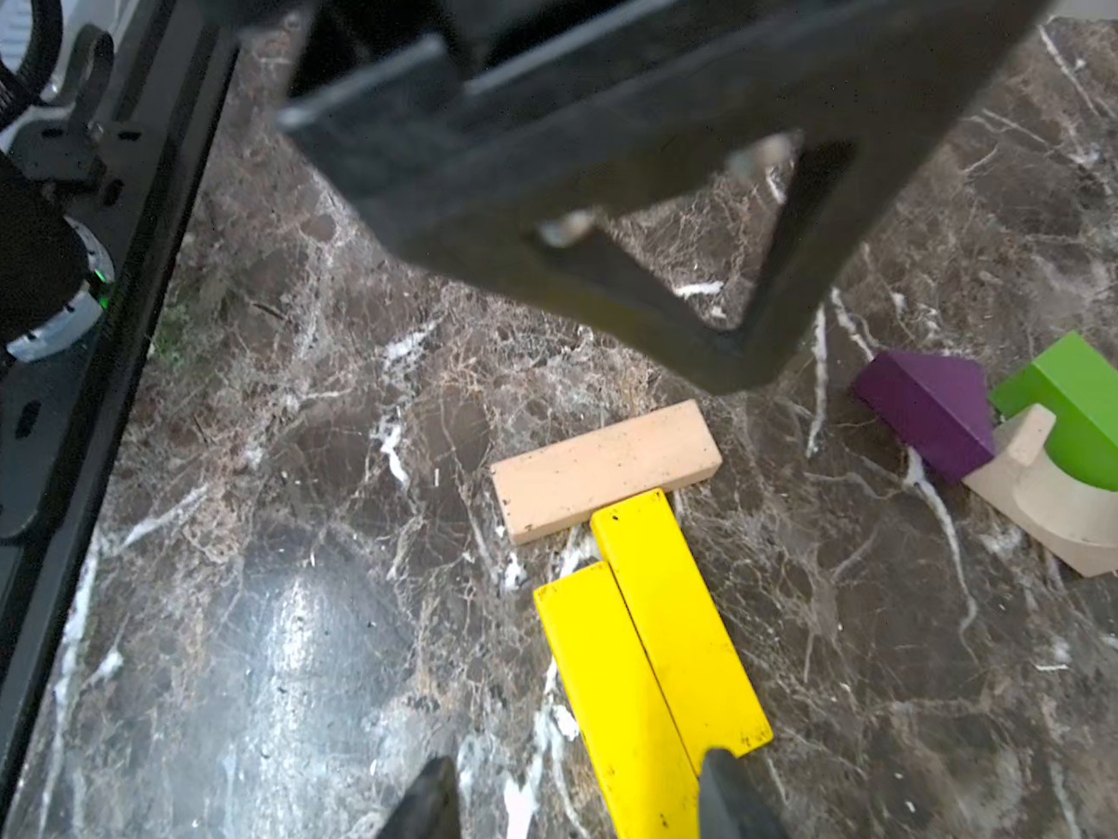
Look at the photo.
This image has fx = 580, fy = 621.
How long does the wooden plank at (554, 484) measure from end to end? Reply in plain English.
It measures roughly 8.8 centimetres.

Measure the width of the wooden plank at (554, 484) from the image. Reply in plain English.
Best guess: 2.8 centimetres.

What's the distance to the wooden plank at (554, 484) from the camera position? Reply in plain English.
The camera is 22.2 centimetres from the wooden plank at (554, 484).

